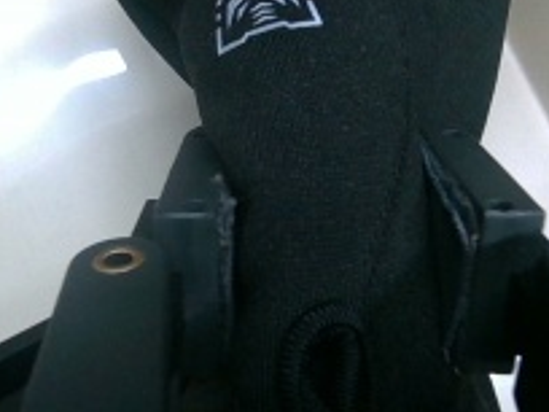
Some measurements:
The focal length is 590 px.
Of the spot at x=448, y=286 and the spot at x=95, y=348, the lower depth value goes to the spot at x=95, y=348.
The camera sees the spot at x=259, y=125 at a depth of 90 millimetres.
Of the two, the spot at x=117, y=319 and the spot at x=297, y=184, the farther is the spot at x=297, y=184.
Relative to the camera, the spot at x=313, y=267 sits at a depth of 86 millimetres.
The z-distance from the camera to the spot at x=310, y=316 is 84 millimetres.
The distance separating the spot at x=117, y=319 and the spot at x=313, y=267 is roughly 31 millimetres.
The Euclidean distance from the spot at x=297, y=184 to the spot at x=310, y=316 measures 19 millimetres.
